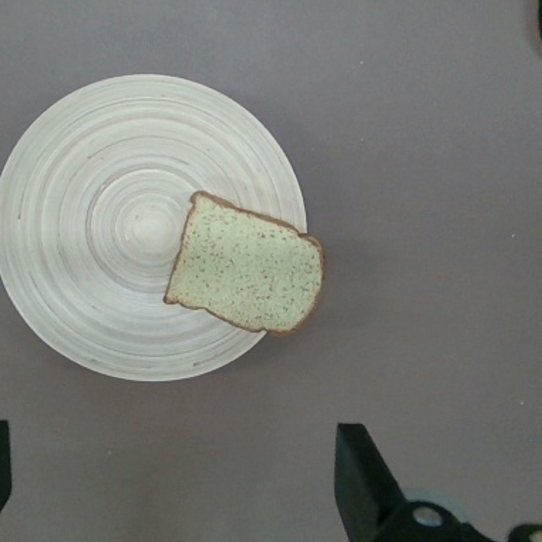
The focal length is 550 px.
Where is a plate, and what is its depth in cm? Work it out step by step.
Location: (100, 179)
Edge pixels: (87, 366), (200, 86)
Size in the image = sqrt((200 - 87)**2 + (366 - 86)**2) = 302 px
Real size ~ 29.7 cm
Depth = focal length * real size / size in the image = 550 * 29.7 / 302 = 54.1 cm
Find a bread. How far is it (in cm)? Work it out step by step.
Location: (245, 268)
Edge pixels: (181, 246), (319, 292)
Size in the image = sqrt((319 - 181)**2 + (292 - 246)**2) = 145 px
Real size ~ 13.9 cm
Depth = focal length * real size / size in the image = 550 * 13.9 / 145 = 52.7 cm
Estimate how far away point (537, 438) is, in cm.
60.8
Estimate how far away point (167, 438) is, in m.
0.599
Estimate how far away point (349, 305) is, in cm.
58.0
